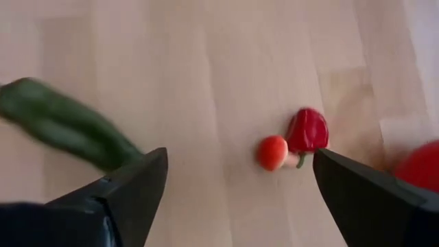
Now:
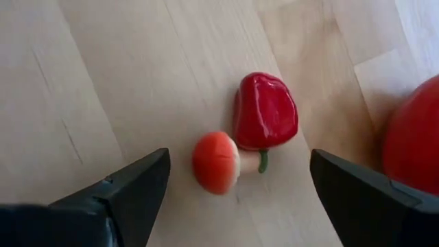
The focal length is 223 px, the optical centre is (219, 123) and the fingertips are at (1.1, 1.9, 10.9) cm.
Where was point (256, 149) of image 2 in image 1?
[298, 151]
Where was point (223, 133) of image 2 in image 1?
[280, 136]
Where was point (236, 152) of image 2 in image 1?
[286, 148]
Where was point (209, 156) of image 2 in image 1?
[270, 146]
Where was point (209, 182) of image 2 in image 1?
[266, 163]
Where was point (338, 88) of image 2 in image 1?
[364, 131]
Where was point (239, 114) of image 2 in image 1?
[292, 129]
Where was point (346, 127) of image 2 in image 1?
[364, 158]
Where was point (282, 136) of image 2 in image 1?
[316, 147]
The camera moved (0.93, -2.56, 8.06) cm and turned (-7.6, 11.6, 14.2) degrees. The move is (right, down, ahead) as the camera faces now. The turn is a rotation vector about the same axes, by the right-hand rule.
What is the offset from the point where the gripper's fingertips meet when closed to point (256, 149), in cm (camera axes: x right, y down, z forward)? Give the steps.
Same point in image 1: (298, 151)
Lens distortion: small
With the camera's turn undone = (298, 151) rotated by (7.6, -11.6, -14.2) degrees = (251, 107)
Disparity in y = 107 − 149 = -42 px
Pixels from centre = 107 − 123 = -16 px
Depth = (focal length × move down − pixels from centre × move ahead) ÷ disparity = (223 × (-2.56) − (-16) × 8.06) ÷ (-42) = (-570.88 − (-128.96)) ÷ (-42) = -441.92 ÷ (-42) = 10.5 cm
Right of the camera = (x − centre x) × depth ÷ focal length = (256 − 219) × 10.5 ÷ 223 = 1.7 cm
Down from the camera = (y − centre y) × depth ÷ focal length = (149 − 123) × 10.5 ÷ 223 = 1.2 cm
Offset = (right, down, depth) − fingertips = (1.7, 1.2, 10.5) − (1.1, 1.9, 10.9) = (0.6, -0.7, -0.4) cm
Between the fingers? yes
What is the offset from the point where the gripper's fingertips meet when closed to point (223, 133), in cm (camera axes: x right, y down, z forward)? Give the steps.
Same point in image 1: (280, 136)
Lens distortion: small
With the camera's turn undone = (280, 136) rotated by (7.6, -11.6, -14.2) degrees = (232, 97)
Disparity in y = 97 − 133 = -36 px
Pixels from centre = 97 − 123 = -26 px
Depth = (focal length × move down − pixels from centre × move ahead) ÷ disparity = (223 × (-2.56) − (-26) × 8.06) ÷ (-36) = (-570.88 − (-209.56)) ÷ (-36) = -361.32 ÷ (-36) = 10.0 cm
Right of the camera = (x − centre x) × depth ÷ focal length = (223 − 219) × 10.0 ÷ 223 = 0.2 cm
Down from the camera = (y − centre y) × depth ÷ focal length = (133 − 123) × 10.0 ÷ 223 = 0.4 cm
Offset = (right, down, depth) − fingertips = (0.2, 0.4, 10.0) − (1.1, 1.9, 10.9) = (-0.9, -1.5, -0.9) cm
Between the fingers? maybe
